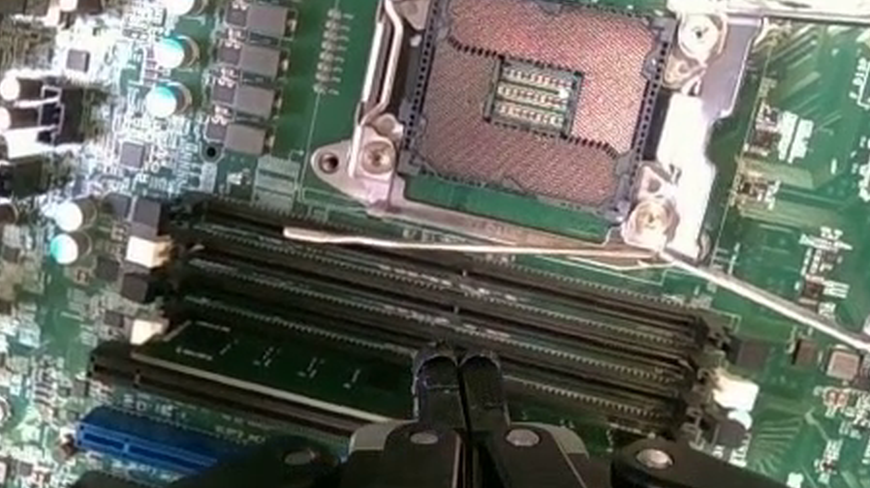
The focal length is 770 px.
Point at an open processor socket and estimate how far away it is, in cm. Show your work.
Position in the image: (541, 91)
Edge pixels: (409, 68), (648, 123)
Span in the image = sqrt((648 - 409)**2 + (123 - 68)**2) = 245 px
Actual span ~ 6.1 cm
Depth = focal length * actual span / span in the image = 770 * 6.1 / 245 = 19.2 cm
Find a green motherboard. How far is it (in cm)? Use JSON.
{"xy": [869, 169], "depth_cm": 18.5}
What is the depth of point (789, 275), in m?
0.190
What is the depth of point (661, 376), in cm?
19.4
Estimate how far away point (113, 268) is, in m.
0.209
